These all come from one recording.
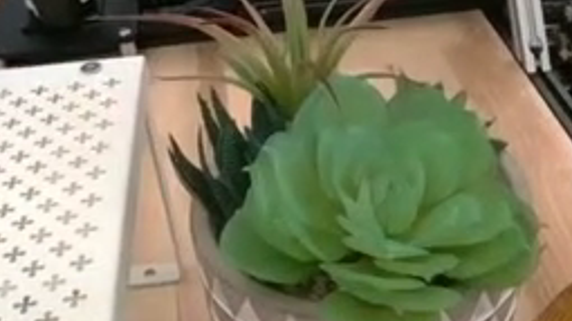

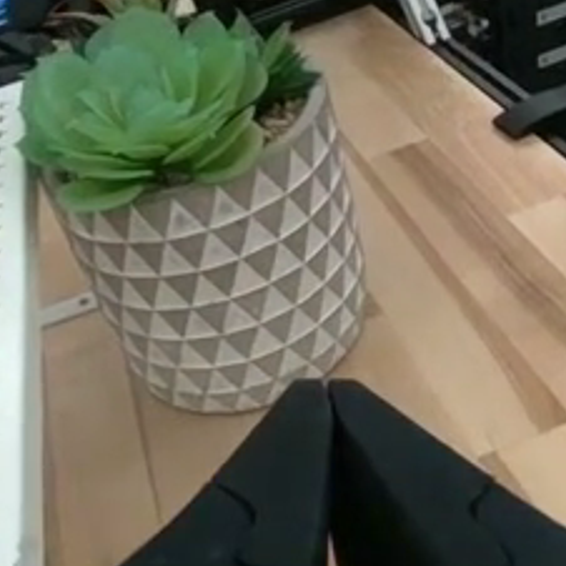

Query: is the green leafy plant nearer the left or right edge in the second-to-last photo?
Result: right
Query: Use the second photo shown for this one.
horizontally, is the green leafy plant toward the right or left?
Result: left
